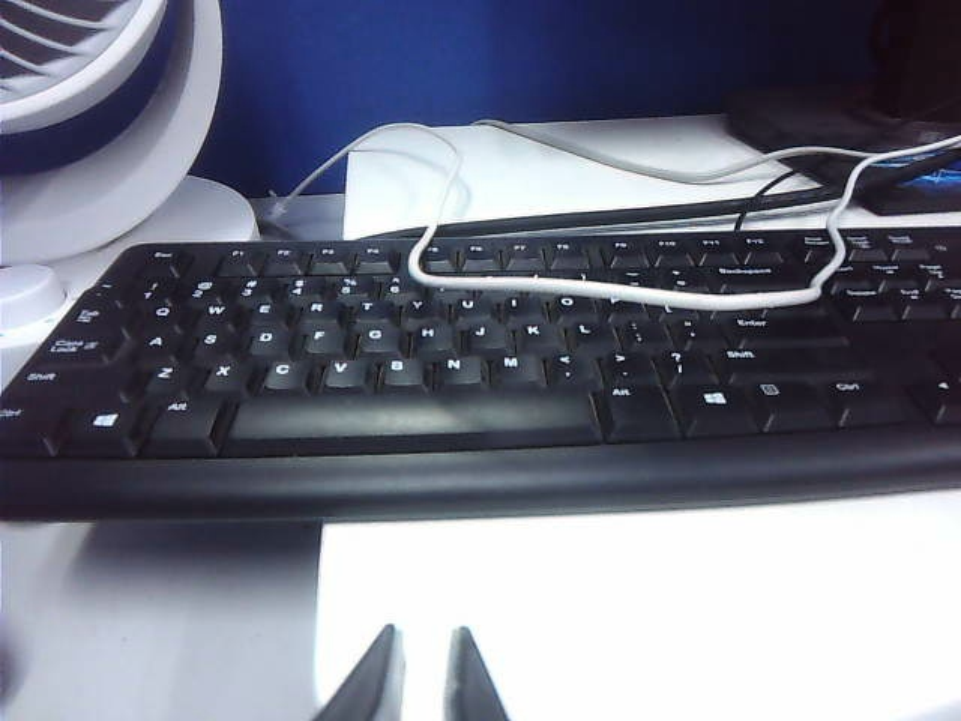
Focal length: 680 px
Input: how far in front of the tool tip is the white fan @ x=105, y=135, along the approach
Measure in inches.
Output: 12.5 inches along the approach axis.
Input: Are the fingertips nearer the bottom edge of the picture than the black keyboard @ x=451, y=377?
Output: Yes.
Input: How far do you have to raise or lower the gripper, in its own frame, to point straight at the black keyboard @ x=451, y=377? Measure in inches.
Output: You'd move 1.4 inches down.
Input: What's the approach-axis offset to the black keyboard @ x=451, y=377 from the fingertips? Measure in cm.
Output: The black keyboard @ x=451, y=377 is 13.0 centimeters ahead.
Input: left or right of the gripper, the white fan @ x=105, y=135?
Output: Left, judging by the image.
